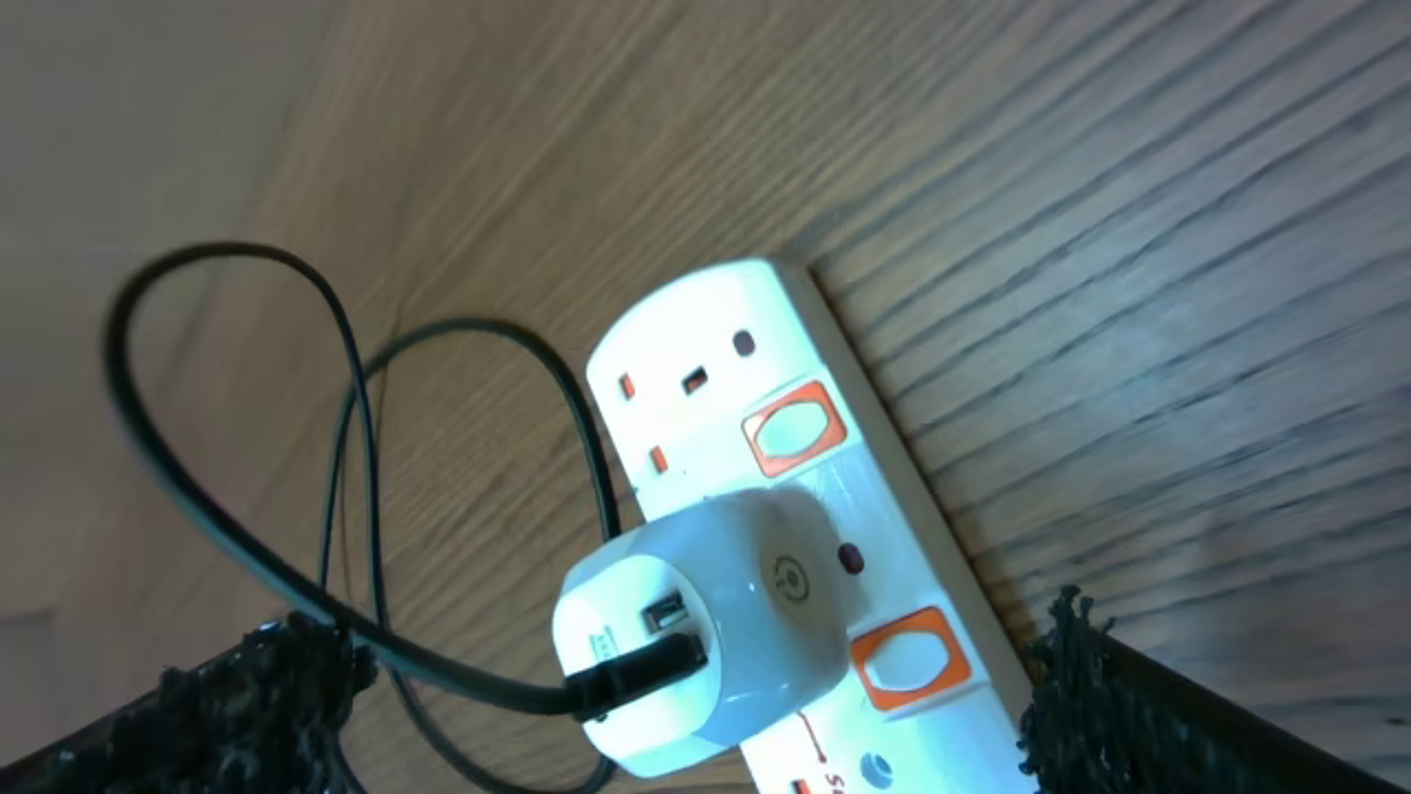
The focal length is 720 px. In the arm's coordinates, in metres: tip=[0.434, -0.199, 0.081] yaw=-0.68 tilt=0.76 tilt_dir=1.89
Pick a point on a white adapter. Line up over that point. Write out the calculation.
White adapter: pixel (713, 572)
Going straight down, the gripper lands at: (915, 546)
Offset right in the picture ≈ -0.024 m
Offset up in the picture ≈ -0.001 m
Picture right, in the arm's axes = (cos(yaw), sin(yaw)) = (cos(-0.68), sin(-0.68)) = (0.778, -0.629)
Picture up, in the arm's axes = (-sin(yaw), cos(yaw)) = (0.629, 0.778)
Move = offset right × picture right + offset up × picture up = -0.024 × (0.778, -0.629) + (-0.001) × (0.629, 0.778) = (-0.019, 0.014) m
Target = tip + move = (0.434, -0.199) + (-0.019, 0.014) = (0.415, -0.185) m
Distance to move = √((-0.019)² + 0.014²) = 0.024 m
Lined up before the move (within 0.02 m)? 0.024 ≥ 0.02, so no
